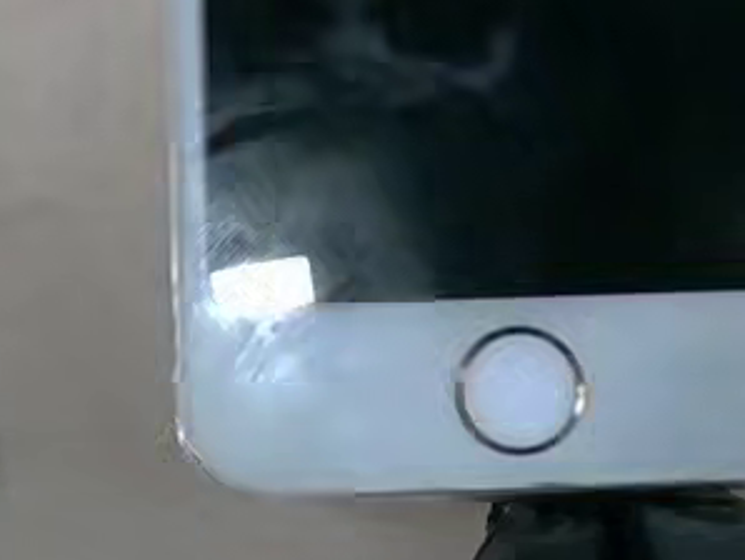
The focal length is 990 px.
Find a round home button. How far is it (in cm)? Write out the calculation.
Pixel: (518, 386)
Endpoints: (474, 345), (564, 435)
Apparent size = sqrt((564 - 474)^2 + (435 - 345)^2) = 127 px
Actual size: about 1.0 cm
Distance from the camera = focal length * actual size / apparent size = 990 * 1.0 / 127 = 7.8 cm
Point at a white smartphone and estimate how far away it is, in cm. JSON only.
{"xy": [518, 178], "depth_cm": 8.0}
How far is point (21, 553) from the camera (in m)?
0.104
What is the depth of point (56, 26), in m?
0.098
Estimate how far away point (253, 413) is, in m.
0.081
